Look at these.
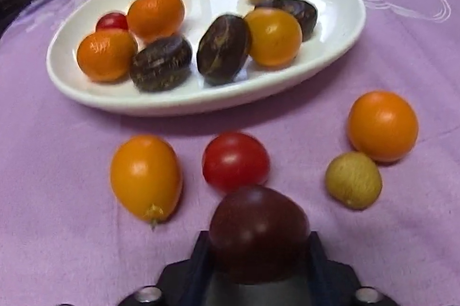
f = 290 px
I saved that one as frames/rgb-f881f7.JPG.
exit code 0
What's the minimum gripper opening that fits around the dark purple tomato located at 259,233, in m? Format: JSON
{"estimate_m": 0.037}
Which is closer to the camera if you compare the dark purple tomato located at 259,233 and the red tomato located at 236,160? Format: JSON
{"estimate": "dark purple tomato"}
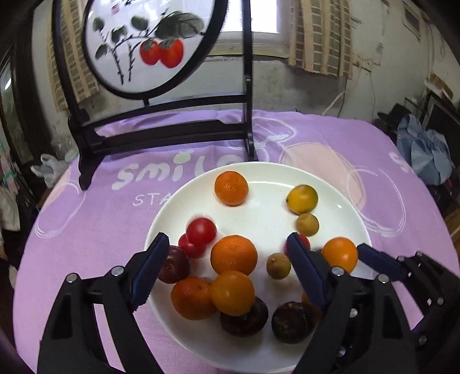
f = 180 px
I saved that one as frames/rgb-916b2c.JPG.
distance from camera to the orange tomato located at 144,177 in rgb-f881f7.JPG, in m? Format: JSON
{"estimate_m": 0.118}
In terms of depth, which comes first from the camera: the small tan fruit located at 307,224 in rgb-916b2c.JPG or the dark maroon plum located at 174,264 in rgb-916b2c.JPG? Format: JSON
{"estimate": "dark maroon plum"}
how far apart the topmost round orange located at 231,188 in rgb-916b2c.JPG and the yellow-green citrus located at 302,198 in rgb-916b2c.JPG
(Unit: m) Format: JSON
{"estimate_m": 0.088}
